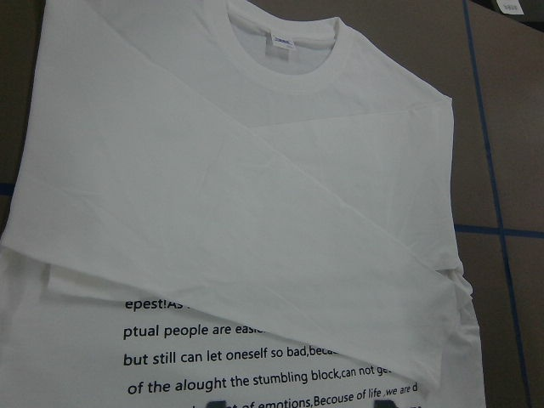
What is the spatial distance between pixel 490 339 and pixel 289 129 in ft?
1.213

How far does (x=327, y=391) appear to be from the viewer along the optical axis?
0.390 m

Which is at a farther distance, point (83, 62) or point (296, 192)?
point (296, 192)

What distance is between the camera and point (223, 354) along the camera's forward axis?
0.358m

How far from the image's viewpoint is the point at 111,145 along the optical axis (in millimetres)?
357

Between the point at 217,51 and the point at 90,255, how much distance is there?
0.250 m

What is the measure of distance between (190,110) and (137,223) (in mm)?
128

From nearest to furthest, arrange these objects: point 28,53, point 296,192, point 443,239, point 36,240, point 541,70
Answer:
point 36,240 → point 28,53 → point 296,192 → point 443,239 → point 541,70

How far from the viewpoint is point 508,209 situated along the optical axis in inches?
22.89

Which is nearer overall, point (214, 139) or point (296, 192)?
point (214, 139)

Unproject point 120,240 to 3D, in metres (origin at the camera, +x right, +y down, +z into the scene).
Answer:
(-0.131, 0.030, 0.340)

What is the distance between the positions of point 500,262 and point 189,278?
1.424 feet

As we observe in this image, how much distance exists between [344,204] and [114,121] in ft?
0.839

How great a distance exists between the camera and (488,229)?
1.811ft

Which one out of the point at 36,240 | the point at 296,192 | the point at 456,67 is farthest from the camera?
the point at 456,67

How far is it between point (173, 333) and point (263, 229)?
130 mm

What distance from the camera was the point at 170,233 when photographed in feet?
1.181

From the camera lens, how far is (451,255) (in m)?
0.496

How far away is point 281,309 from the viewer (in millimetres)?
389

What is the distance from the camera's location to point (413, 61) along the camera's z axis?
56.7 centimetres

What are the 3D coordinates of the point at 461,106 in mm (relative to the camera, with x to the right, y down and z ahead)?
(282, -149, 590)

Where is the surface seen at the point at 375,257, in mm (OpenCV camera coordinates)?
(117, 58, 451)

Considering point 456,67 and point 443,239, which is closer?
point 443,239
